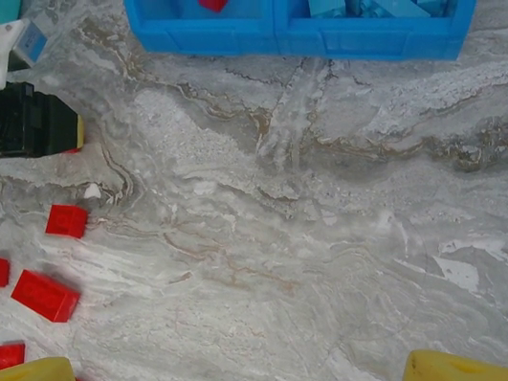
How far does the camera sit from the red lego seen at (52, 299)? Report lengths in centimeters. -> 36.6 centimeters
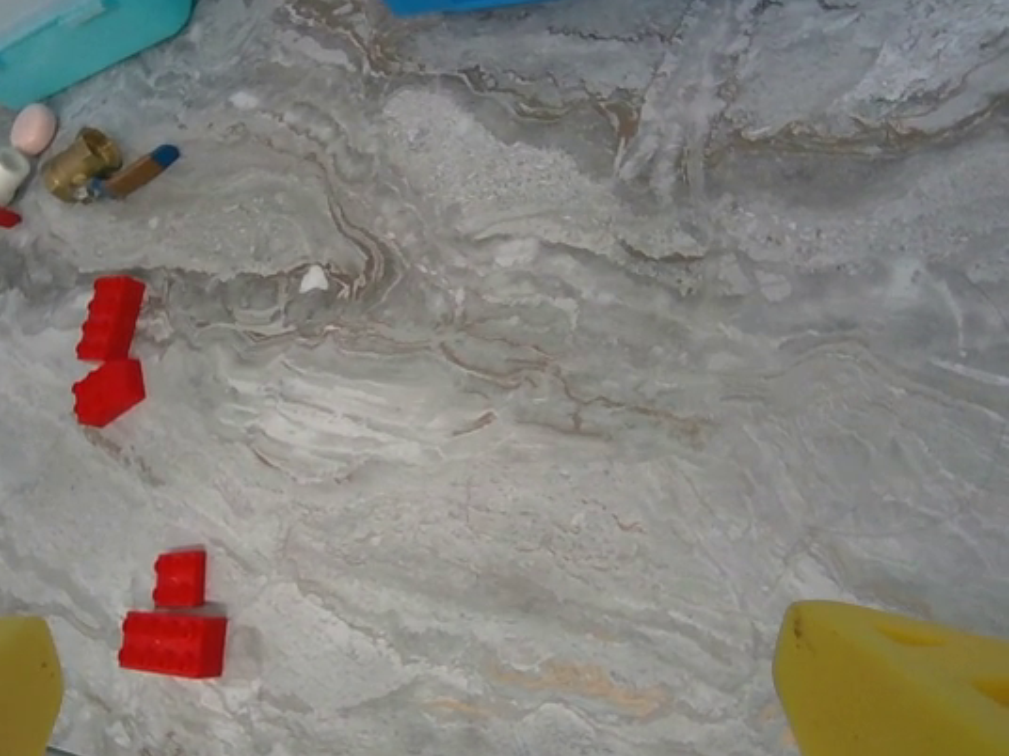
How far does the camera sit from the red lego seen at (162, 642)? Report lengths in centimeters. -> 40.8 centimeters
